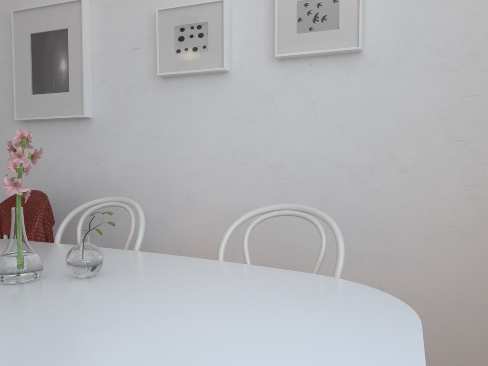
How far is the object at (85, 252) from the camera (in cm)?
101.2
